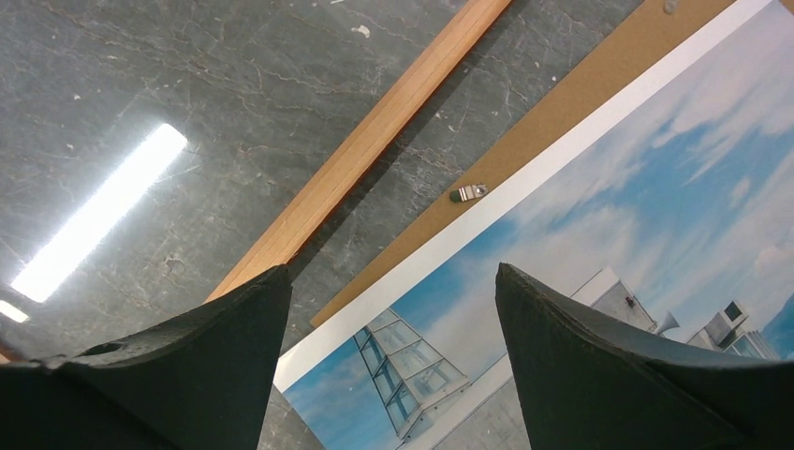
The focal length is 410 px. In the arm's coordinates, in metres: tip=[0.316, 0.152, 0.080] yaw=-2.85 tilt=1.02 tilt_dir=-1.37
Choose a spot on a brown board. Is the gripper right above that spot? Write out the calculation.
Brown board: pixel (654, 30)
Spot straight below the gripper: (374, 274)
Offset right in the picture ≈ 0.177 m
Offset up in the picture ≈ 0.152 m
Picture right, in the arm's axes = (cos(yaw), sin(yaw)) = (cos(-2.85), sin(-2.85)) = (-0.958, -0.287)
Picture up, in the arm's axes = (-sin(yaw), cos(yaw)) = (0.287, -0.958)
Move = offset right × picture right + offset up × picture up = 0.177 × (-0.958, -0.287) + 0.152 × (0.287, -0.958) = (-0.126, -0.196) m
New position = tip + move = (0.316, 0.152) + (-0.126, -0.196) = (0.190, -0.044) m
Length of the move = √((-0.126)² + (-0.196)²) = 0.233 m
Lined up (within 0.02 m)? 0.233 ≥ 0.02, so no
